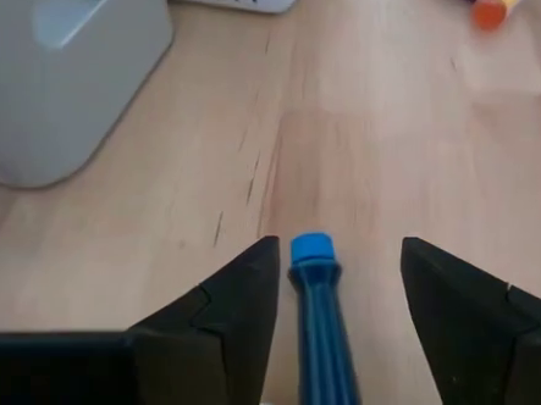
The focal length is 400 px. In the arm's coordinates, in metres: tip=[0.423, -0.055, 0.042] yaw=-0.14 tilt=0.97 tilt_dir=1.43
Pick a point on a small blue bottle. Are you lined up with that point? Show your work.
Small blue bottle: pixel (320, 308)
Going straight down, the gripper lands at: (337, 295)
Gap right in the image ≈ -0.006 m
Gap up in the image ≈ -0.005 m
Image right, in the arm's axes = (cos(yaw), sin(yaw)) = (cos(-0.14), sin(-0.14)) = (0.990, -0.140)
Image up, in the arm's axes = (-sin(yaw), cos(yaw)) = (0.140, 0.990)
Move = gap right × image right + gap up × image up = -0.006 × (0.990, -0.140) + (-0.005) × (0.140, 0.990) = (-0.007, -0.004) m
Goal = tip + move = (0.423, -0.055) + (-0.007, -0.004) = (0.416, -0.059) m
Distance to move = √((-0.007)² + (-0.004)²) = 0.008 m
Lined up (within 0.02 m)? 0.008 < 0.02, so yes
